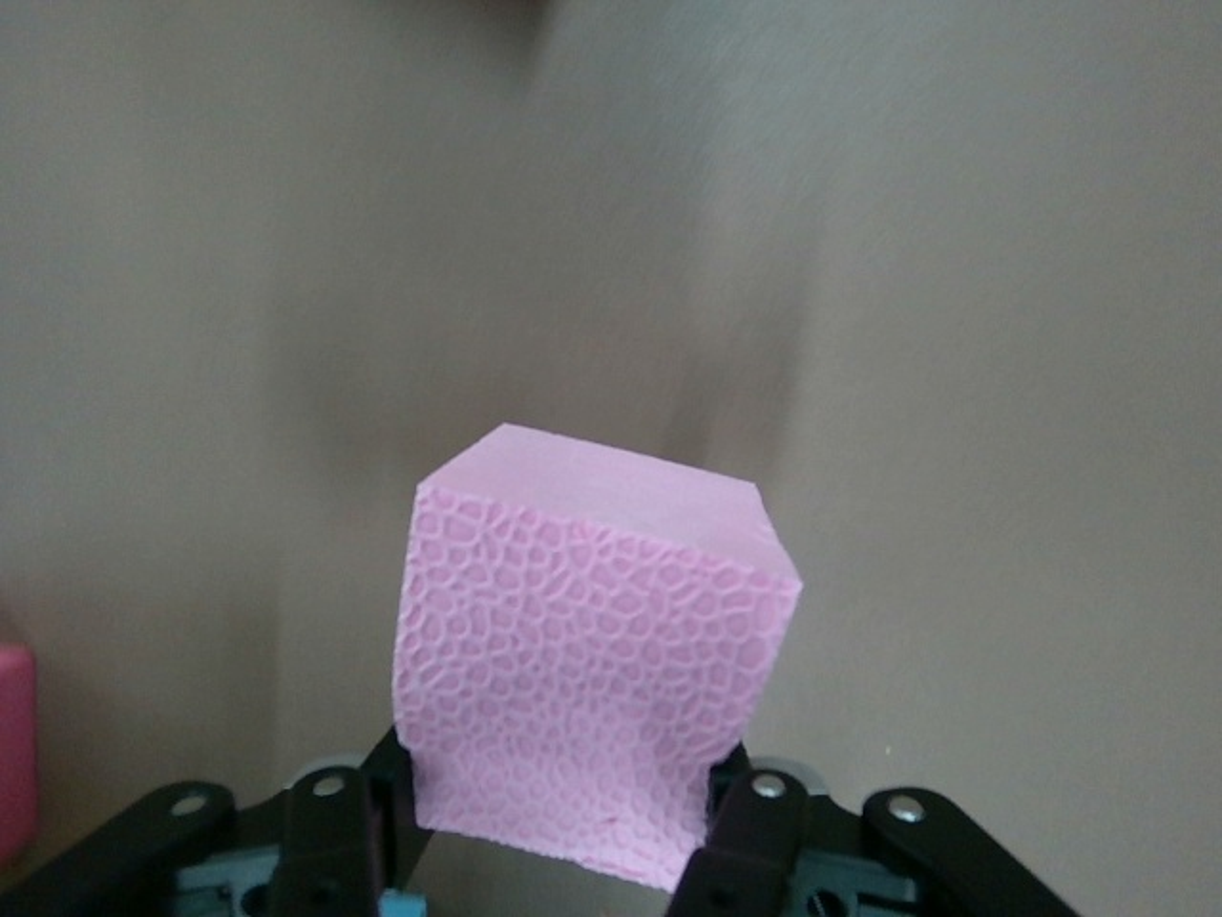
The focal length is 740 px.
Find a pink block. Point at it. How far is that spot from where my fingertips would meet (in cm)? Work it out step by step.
Where the fingertips would meet: pixel (570, 746), depth ≈ 16.4 cm
Pink block: pixel (600, 597), depth ≈ 11.5 cm
Forward = object depth - fingertip depth = 11.5 - 16.4 = -4.9 cm
Right of the fingertips ≈ 0.8 cm
Down from the fingertips ≈ -4.2 cm
Total distance = sqrt(forward^2 + right^2 + down^2) = sqrt((-4.9)^2 + 0.8^2 + (-4.2)^2) = 6.5 cm
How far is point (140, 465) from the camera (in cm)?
20.9
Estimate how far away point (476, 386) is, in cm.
20.5
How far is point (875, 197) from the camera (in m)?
0.197
